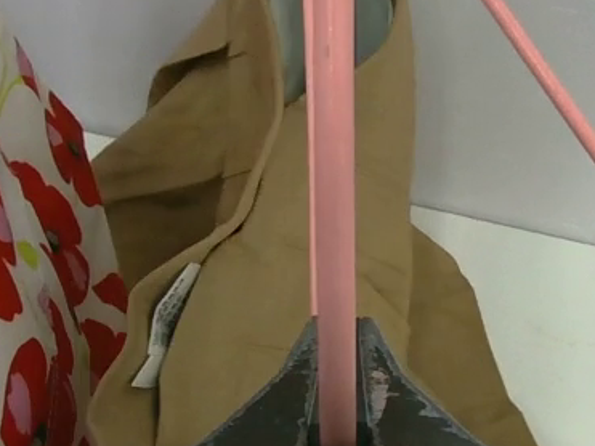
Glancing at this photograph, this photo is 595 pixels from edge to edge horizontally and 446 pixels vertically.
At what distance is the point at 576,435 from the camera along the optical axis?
0.485 metres

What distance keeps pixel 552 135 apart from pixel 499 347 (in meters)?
0.165

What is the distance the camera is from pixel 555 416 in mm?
491

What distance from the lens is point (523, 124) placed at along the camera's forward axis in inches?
18.54

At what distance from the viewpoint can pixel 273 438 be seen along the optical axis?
0.272 feet

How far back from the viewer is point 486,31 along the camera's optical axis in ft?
1.353

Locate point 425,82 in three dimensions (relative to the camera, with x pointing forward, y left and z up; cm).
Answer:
(46.2, -8.6, 9.4)

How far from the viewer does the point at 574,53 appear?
0.408 metres

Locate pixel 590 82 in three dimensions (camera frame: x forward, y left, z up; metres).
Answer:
(0.423, -0.184, 0.088)

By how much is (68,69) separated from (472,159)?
1.051 ft

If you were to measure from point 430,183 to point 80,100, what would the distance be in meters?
0.294

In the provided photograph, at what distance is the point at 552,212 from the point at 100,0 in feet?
1.216

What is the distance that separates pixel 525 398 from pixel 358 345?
1.396 feet

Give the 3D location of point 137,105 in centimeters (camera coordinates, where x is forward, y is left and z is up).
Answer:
(57.0, 12.7, 9.4)

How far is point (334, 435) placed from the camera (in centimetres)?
8.7

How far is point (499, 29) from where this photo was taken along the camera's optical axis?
0.410m

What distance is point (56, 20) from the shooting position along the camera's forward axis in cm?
50.9

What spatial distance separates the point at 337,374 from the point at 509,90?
1.267 feet
